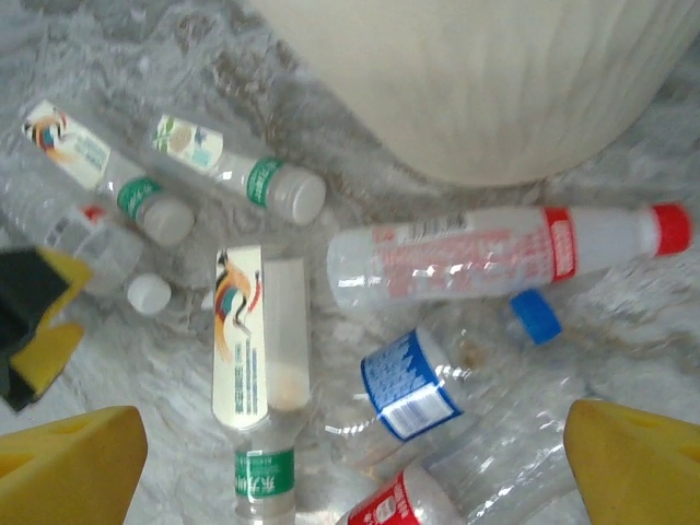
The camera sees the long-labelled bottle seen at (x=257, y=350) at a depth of 27.6 cm.
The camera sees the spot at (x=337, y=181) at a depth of 34.9 cm.
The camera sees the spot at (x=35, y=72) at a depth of 54.4 cm.
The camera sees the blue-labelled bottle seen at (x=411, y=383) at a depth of 23.9 cm.
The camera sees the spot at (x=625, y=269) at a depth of 26.1 cm.
